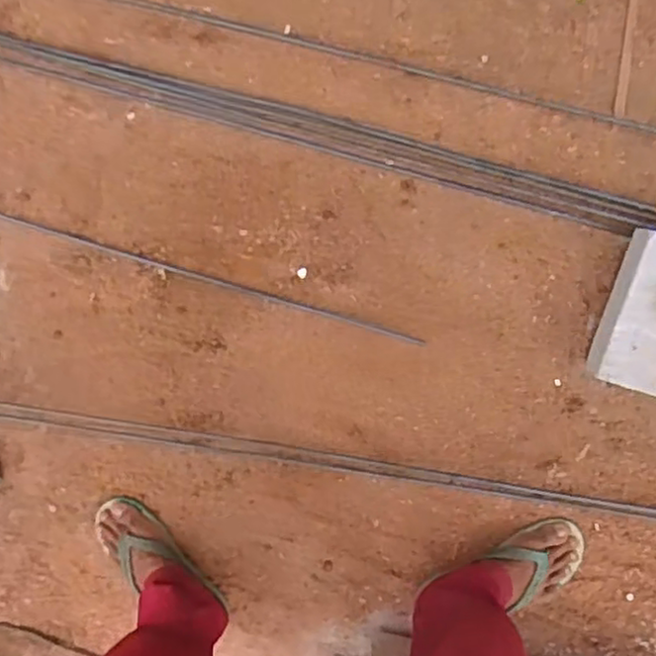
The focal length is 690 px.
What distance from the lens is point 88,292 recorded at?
1.020 metres

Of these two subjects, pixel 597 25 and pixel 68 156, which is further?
pixel 68 156

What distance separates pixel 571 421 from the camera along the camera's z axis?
0.940 m

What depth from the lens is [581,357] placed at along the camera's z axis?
930 mm

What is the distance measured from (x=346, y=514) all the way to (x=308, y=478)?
0.078 m

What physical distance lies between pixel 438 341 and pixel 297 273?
219 millimetres

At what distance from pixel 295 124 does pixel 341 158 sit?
3.08 inches

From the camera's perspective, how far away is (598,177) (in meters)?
0.905

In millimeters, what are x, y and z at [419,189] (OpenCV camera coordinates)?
(123, -185, 924)

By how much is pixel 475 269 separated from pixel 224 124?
1.301 feet

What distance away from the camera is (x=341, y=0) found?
91.9cm

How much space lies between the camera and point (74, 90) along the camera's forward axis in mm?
1000

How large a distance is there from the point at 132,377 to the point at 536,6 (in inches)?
29.67

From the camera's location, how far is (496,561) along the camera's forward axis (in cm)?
94.3

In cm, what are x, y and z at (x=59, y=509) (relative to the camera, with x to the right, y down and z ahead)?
(-41.4, 28.2, 107.9)

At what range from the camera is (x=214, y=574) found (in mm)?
1051

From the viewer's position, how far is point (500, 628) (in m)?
0.836

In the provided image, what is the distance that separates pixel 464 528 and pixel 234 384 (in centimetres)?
39.8

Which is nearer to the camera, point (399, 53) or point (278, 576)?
point (399, 53)

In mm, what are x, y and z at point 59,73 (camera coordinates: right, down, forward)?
(-374, -355, 997)

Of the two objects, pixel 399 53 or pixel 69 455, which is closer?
pixel 399 53
